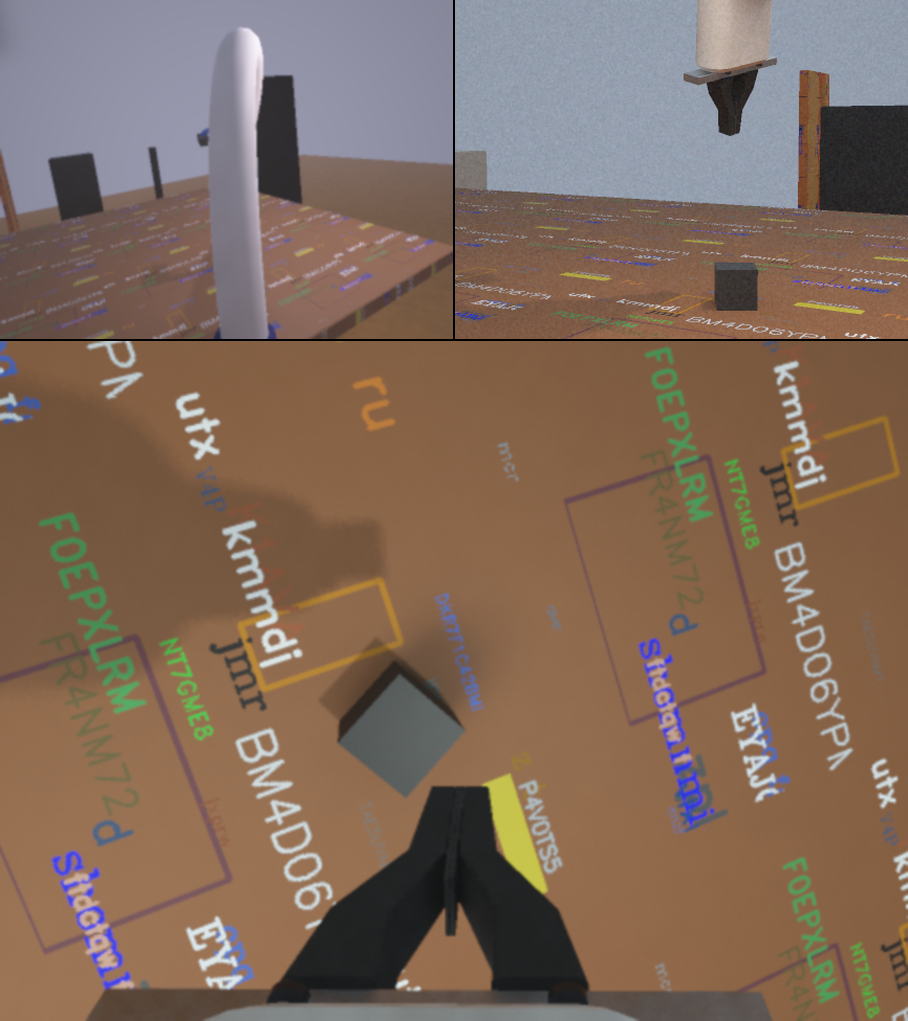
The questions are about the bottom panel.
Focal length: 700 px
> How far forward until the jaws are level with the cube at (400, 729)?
The cube at (400, 729): 92 millimetres.
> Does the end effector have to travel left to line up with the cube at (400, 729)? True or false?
true
